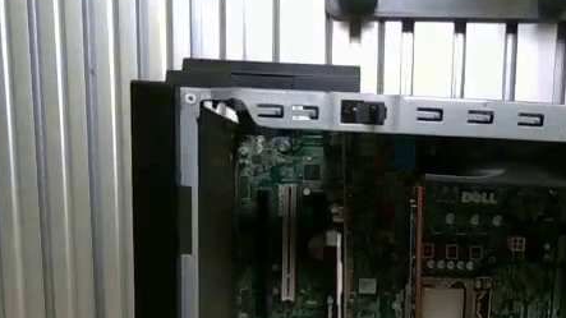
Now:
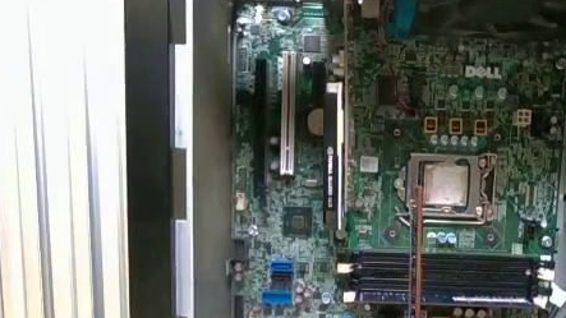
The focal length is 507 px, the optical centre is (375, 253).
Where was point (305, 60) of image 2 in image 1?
[306, 191]
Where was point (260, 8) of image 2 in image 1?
[260, 138]
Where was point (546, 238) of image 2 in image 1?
out of view
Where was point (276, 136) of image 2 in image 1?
[278, 263]
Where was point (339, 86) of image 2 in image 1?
[338, 238]
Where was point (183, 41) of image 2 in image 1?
[189, 251]
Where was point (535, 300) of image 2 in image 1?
out of view
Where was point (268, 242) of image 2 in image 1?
out of view
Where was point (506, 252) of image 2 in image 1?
out of view
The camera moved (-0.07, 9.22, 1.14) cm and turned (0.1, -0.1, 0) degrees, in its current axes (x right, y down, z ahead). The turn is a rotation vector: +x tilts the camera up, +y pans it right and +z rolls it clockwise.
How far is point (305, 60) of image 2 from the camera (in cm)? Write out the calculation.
Match in image 1: (306, 191)
Lens distortion: small
Corrected for the turn = (306, 191) rotated by (-0.1, 0.1, 0) degrees = (307, 192)
Disparity in y = 192 - 60 = 132 px
Pixels from centre = 192 - 253 = -61 px
Depth = (focal length * move down - pixels from centre * move ahead) / disparity = (507 * 9.22 - (-61) * 1.14) / 132 = (4674.54 - (-69.54)) / 132 = 4744.08 / 132 = 35.9 cm
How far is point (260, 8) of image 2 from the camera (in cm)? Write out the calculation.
Match in image 1: (260, 138)
Lens distortion: small
Corrected for the turn = (260, 138) rotated by (-0.1, 0.1, 0) degrees = (261, 139)
Disparity in y = 139 - 8 = 131 px
Pixels from centre = 139 - 253 = -114 px
Depth = (focal length * move down - pixels from centre * move ahead) / disparity = (507 * 9.22 - (-114) * 1.14) / 131 = (4674.54 - (-129.96)) / 131 = 4804.5 / 131 = 36.7 cm
